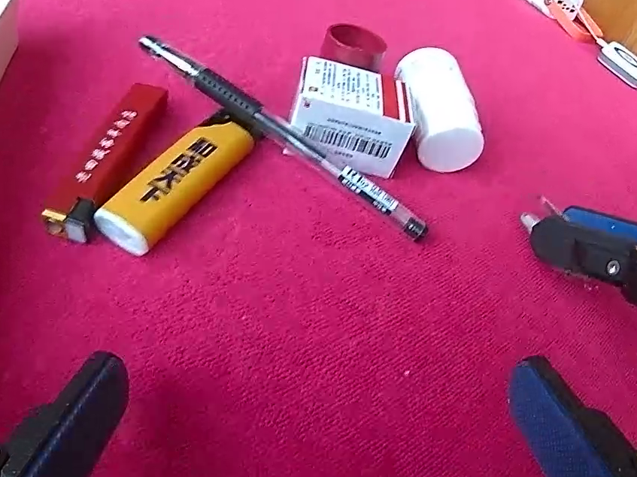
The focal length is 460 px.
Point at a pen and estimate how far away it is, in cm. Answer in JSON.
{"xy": [204, 80], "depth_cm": 18.0}
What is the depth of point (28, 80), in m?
0.186
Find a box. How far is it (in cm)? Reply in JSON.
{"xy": [354, 113], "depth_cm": 17.8}
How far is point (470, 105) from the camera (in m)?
0.204
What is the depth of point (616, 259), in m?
0.142
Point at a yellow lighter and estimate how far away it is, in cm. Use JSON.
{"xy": [179, 178], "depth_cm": 15.7}
